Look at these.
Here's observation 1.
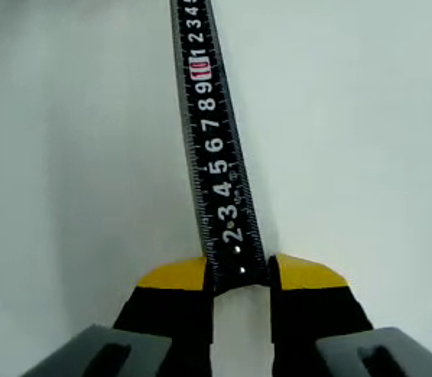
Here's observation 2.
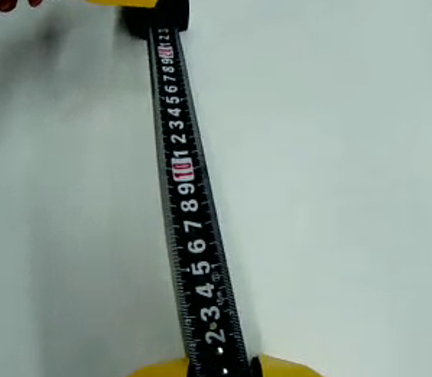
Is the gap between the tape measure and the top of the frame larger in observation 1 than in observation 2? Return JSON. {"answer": "no"}
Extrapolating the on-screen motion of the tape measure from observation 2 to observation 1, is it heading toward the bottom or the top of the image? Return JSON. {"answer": "the top"}
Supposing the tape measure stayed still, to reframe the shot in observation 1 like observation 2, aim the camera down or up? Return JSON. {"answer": "up"}
